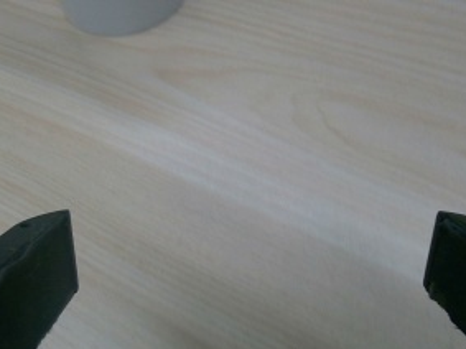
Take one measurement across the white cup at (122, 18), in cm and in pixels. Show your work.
True span ~ 6.4 cm
Endpoints: (68, 18), (168, 18)
Span in pixels = 168 - 68 = 100 px
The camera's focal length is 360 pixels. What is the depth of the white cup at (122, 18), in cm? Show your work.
Distance from the camera = focal length * true span / span in pixels = 360 * 6.4 / 100 = 23.0 cm
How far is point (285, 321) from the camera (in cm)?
13.5
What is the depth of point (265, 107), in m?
0.18
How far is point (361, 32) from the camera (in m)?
0.20
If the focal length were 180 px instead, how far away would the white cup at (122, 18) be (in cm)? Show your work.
Distance from the camera = focal length * true span / span in pixels = 180 * 6.4 / 100 = 11.5 cm
